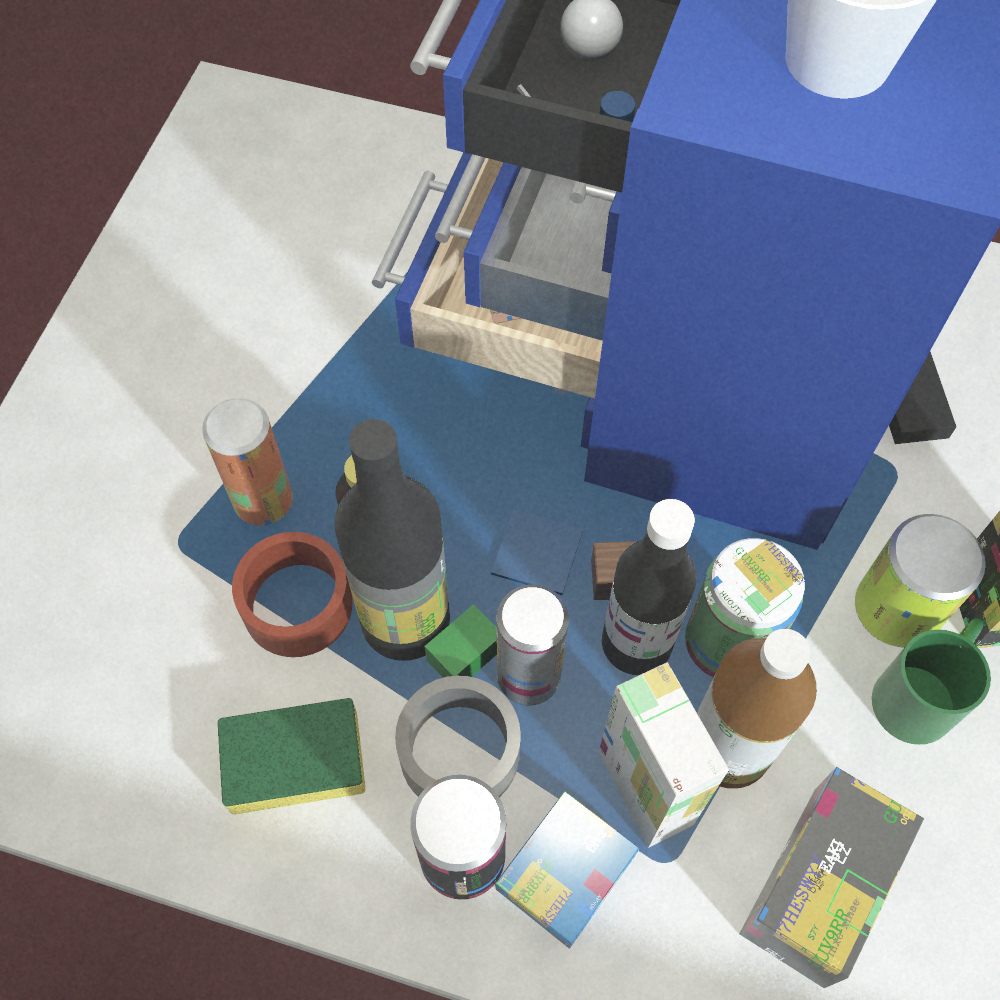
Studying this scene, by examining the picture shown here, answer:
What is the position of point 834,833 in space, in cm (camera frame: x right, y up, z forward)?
(24.2, -24.1, 87.6)

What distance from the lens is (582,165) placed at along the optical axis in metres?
0.781

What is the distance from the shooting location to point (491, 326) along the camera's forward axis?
98.1 centimetres

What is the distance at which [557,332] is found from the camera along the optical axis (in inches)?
40.98

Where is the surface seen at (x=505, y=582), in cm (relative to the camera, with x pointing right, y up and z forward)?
(0.5, -7.1, 104.4)

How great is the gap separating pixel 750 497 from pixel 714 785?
0.924 ft

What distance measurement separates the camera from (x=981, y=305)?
3.874 feet

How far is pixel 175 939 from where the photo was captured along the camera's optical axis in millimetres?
1760

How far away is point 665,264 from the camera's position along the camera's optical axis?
0.799 meters

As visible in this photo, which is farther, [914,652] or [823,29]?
[914,652]

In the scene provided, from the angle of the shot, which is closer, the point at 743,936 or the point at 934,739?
the point at 743,936

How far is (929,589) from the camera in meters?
0.923

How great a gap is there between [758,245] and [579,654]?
15.71 inches

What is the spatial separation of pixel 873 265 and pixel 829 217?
4.6cm

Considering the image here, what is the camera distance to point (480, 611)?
0.994 meters

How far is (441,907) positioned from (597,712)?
197mm

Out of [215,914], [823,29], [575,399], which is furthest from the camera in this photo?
[575,399]
